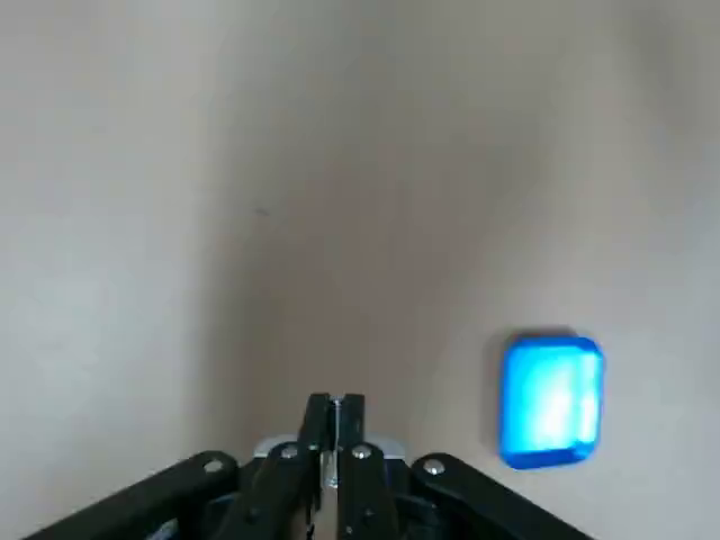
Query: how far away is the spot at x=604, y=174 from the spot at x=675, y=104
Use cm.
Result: 9.0 centimetres.
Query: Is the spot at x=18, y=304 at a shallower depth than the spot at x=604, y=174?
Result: Yes.
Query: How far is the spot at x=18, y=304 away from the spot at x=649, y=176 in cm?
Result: 48.0 centimetres.
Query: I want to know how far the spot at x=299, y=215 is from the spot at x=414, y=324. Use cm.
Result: 11.8 centimetres.
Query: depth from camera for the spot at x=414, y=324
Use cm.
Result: 33.3 centimetres.
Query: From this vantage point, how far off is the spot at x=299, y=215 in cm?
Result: 30.8 centimetres.
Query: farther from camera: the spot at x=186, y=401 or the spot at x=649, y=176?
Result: The spot at x=649, y=176.
